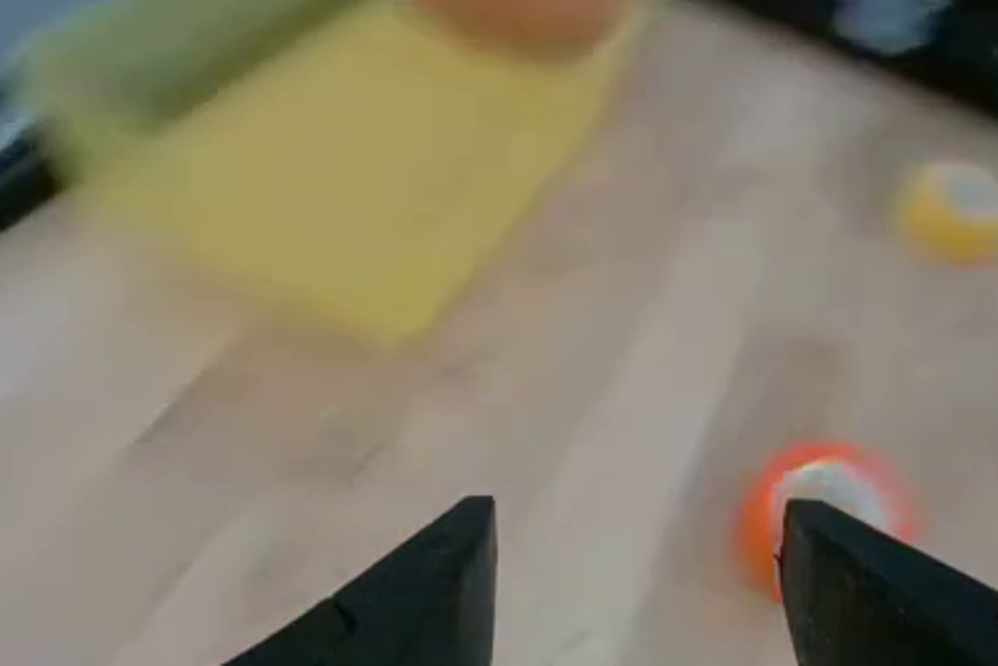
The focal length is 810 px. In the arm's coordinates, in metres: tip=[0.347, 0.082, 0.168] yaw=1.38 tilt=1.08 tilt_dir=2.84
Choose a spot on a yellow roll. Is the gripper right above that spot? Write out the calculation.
Yellow roll: at (961, 206)
Where the gripper would land: below the image
Offset right in the image ≈ 0.241 m
Offset up in the image ≈ 0.306 m
Image right, in the arm's axes = (cos(yaw), sin(yaw)) = (cos(1.38), sin(1.38)) = (0.190, 0.982)
Image up, in the arm's axes = (-sin(yaw), cos(yaw)) = (-0.982, 0.190)
Move = offset right * image right + offset up * image up = 0.241 * (0.190, 0.982) + 0.306 * (-0.982, 0.190) = (-0.255, 0.295) m
Goal = tip + move = (0.347, 0.082) + (-0.255, 0.295) = (0.092, 0.377) m
Length of the move = sqrt((-0.255)^2 + 0.295^2) = 0.390 m
Lined up (within 0.02 m)? 0.390 >= 0.02, so no
